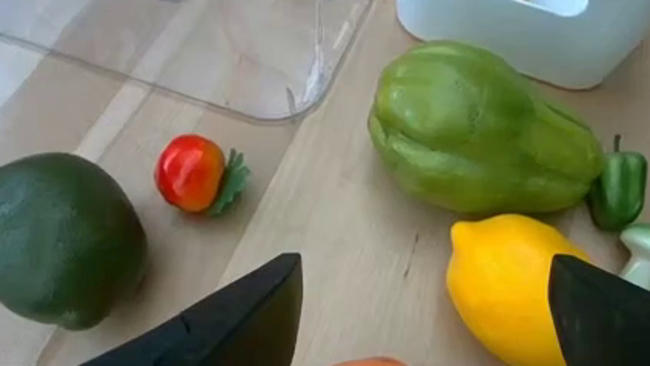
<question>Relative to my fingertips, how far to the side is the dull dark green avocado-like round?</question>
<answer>12.6 cm to the left to line up with the dull dark green avocado-like round.</answer>
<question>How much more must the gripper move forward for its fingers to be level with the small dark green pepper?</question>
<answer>Approx. 10.9 cm.</answer>
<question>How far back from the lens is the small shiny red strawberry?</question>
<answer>It's about 20.5 cm away.</answer>
